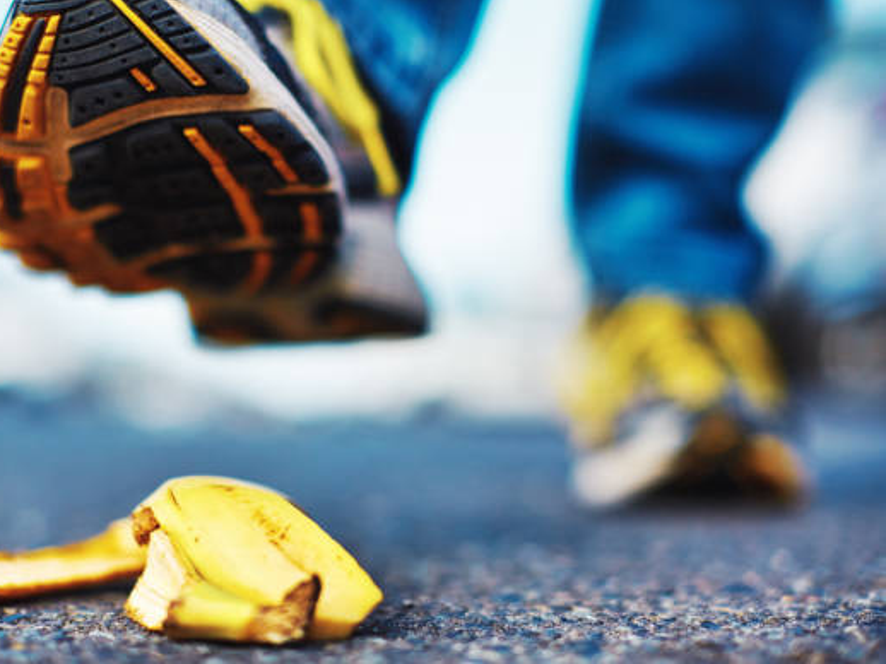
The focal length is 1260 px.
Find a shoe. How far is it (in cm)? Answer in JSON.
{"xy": [678, 404], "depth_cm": 64.0}
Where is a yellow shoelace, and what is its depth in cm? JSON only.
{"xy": [666, 361], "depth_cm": 66.3}
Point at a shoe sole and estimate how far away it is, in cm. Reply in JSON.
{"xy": [691, 462], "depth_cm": 63.8}
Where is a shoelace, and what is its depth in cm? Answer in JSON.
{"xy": [329, 71], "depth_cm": 50.8}
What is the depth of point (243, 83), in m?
0.437
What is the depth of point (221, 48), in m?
0.434
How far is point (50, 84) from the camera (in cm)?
43.6
